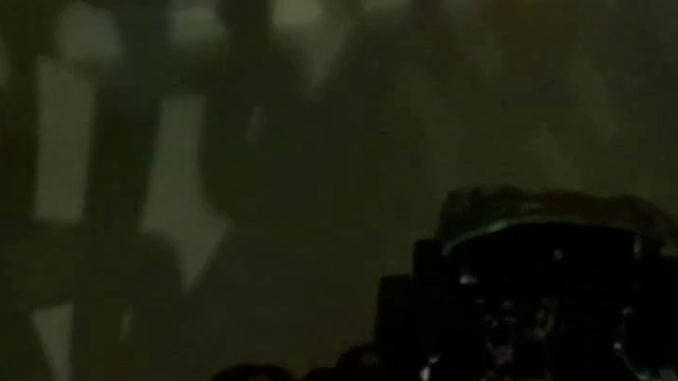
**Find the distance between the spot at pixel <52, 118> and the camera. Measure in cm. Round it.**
About 31 cm

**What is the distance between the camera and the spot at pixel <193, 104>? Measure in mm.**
About 318 mm

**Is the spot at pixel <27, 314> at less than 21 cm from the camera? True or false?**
False

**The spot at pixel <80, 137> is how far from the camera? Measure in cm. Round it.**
About 31 cm

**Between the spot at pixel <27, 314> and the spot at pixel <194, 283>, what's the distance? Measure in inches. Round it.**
About 3 in

